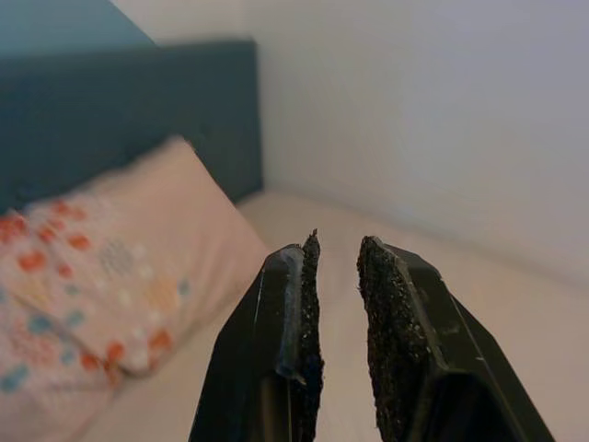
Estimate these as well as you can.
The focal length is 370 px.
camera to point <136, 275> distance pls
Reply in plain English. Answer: 0.618 m.
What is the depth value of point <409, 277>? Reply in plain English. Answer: Its depth is about 0.077 m.
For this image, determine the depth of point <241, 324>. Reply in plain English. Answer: Its depth is about 0.069 m.
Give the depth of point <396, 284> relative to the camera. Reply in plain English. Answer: Estimated at 0.078 m.
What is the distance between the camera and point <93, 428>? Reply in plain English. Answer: Roughly 0.579 m.
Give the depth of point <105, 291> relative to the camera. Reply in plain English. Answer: 0.581 m or so.
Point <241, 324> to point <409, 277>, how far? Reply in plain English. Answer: Somewhere around 0.036 m.
